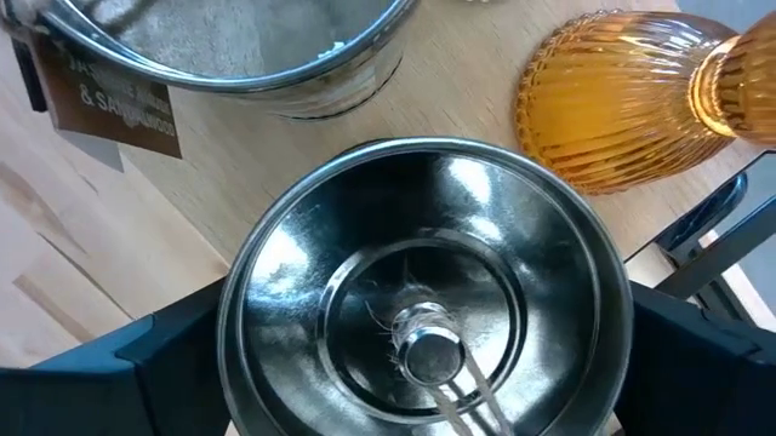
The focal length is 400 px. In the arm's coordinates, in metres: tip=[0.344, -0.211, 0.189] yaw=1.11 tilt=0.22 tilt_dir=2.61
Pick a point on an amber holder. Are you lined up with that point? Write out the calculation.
Amber holder: pixel (625, 90)
Where the gripper would land: (424, 284)
Error right in the picture ≈ 0.059 m
Error up in the picture ≈ 0.054 m
Picture right, in the arm's axes = (cos(yaw), sin(yaw)) = (cos(1.11), sin(1.11)) = (0.445, 0.896)
Picture up, in the arm's axes = (-sin(yaw), cos(yaw)) = (-0.896, 0.445)
Move = error right × picture right + error up × picture up = 0.059 × (0.445, 0.896) + 0.054 × (-0.896, 0.445) = (-0.022, 0.077) m
Goal = tip + move = (0.344, -0.211) + (-0.022, 0.077) = (0.322, -0.134) m
Length of the move = √((-0.022)² + 0.077²) = 0.080 m
Lined up (within 0.02 m)? 0.080 ≥ 0.02, so no
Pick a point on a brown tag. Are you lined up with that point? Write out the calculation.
Brown tag: pixel (109, 103)
Where the gripper would land: (424, 284)
Error right in the picture ≈ -0.067 m
Error up in the picture ≈ 0.045 m
Picture right, in the arm's axes = (cos(yaw), sin(yaw)) = (cos(1.11), sin(1.11)) = (0.445, 0.896)
Picture up, in the arm's axes = (-sin(yaw), cos(yaw)) = (-0.896, 0.445)
Move = error right × picture right + error up × picture up = -0.067 × (0.445, 0.896) + 0.045 × (-0.896, 0.445) = (-0.070, -0.040) m
Goal = tip + move = (0.344, -0.211) + (-0.070, -0.040) = (0.274, -0.251) m
Length of the move = √((-0.070)² + (-0.040)²) = 0.081 m
Lined up (within 0.02 m)? 0.081 ≥ 0.02, so no
